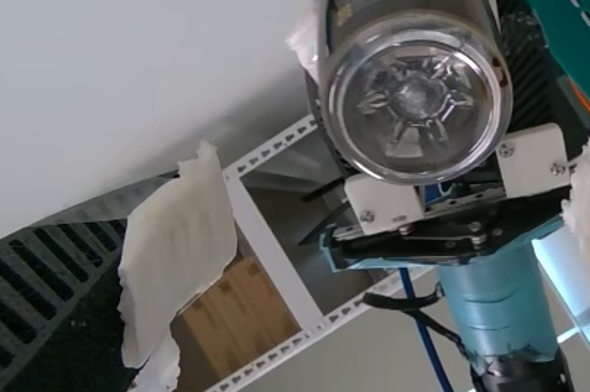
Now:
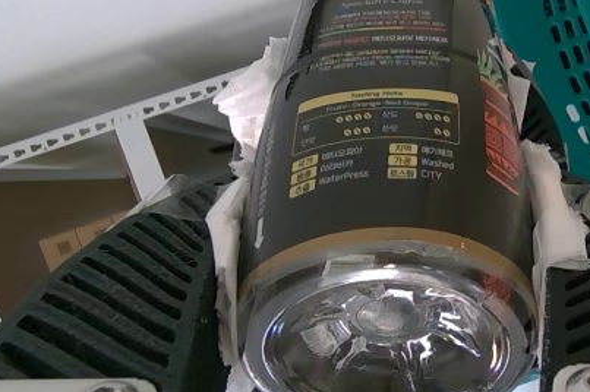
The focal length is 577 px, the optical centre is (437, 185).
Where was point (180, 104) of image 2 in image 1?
[266, 157]
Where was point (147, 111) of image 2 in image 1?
[241, 169]
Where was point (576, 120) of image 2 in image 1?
out of view
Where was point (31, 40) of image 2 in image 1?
[139, 128]
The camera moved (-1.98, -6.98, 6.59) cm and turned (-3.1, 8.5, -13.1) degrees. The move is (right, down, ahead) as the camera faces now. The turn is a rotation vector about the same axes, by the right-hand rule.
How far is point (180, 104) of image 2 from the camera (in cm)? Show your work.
Same point in image 1: (266, 157)
Lens distortion: small
Corrected for the turn = (266, 157) rotated by (3.1, -8.5, 13.1) degrees = (183, 73)
Disparity in y = 73 - 104 = -31 px
Pixels from centre = 73 - 185 = -112 px
Depth = (focal length × move down - pixels from centre × move ahead) / disparity = (577 × (-6.98) - (-112) × 6.59) / (-31) = (-4027.46 - (-738.08)) / (-31) = -3289.38 / (-31) = 106.1 cm
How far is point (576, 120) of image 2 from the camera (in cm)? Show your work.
Same point in image 1: out of view, so can't triangulate
Depth by eye ≈ 72.2 cm
